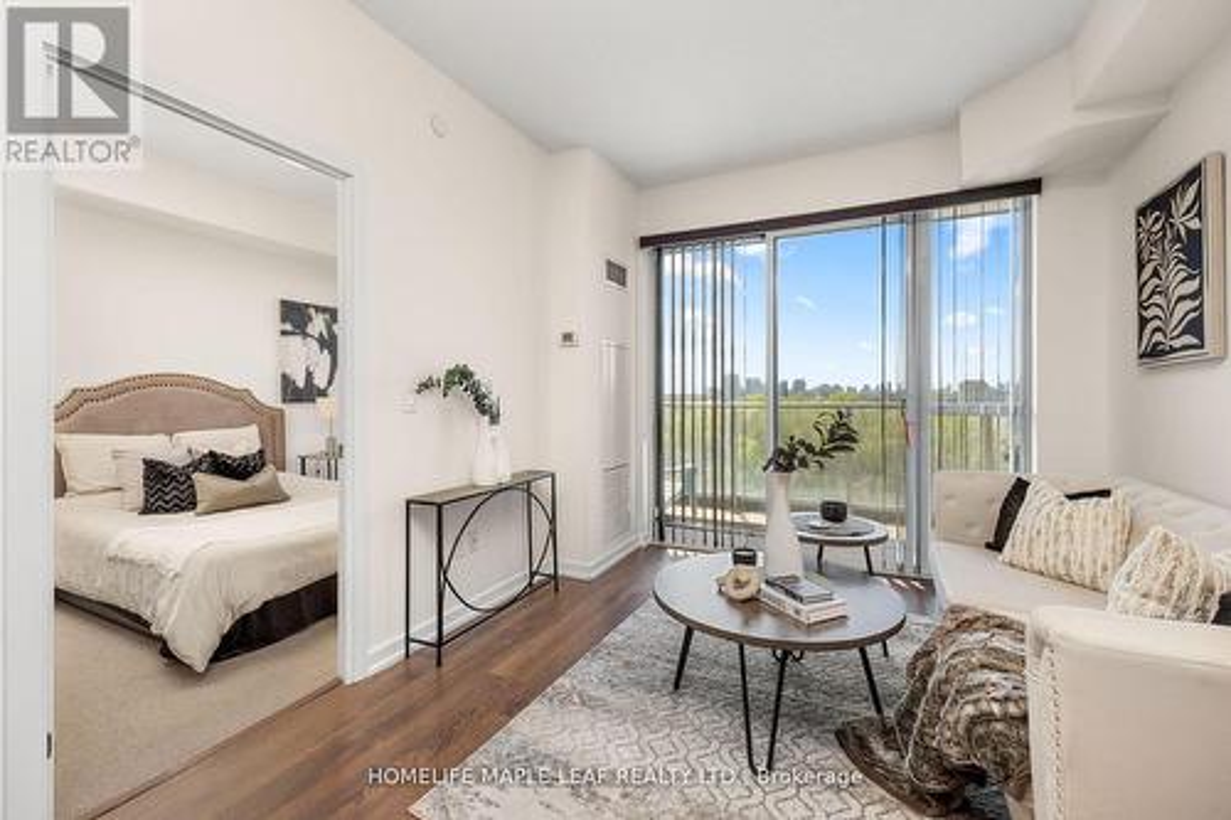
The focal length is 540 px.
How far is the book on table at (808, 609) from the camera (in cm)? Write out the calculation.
Endpoints: (759, 600), (847, 610)
Actual span ~ 29.0 cm
Span in the image = sqrt((847 - 759)**2 + (610 - 600)**2) = 89 px
Depth = focal length * actual span / span in the image = 540 * 29.0 / 89 = 176.0 cm
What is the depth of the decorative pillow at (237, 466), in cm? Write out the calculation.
Endpoints: (198, 466), (267, 464)
Actual span ~ 39.7 cm
Span in the image = sqrt((267 - 198)**2 + (466 - 464)**2) = 69 px
Depth = focal length * actual span / span in the image = 540 * 39.7 / 69 = 310.7 cm
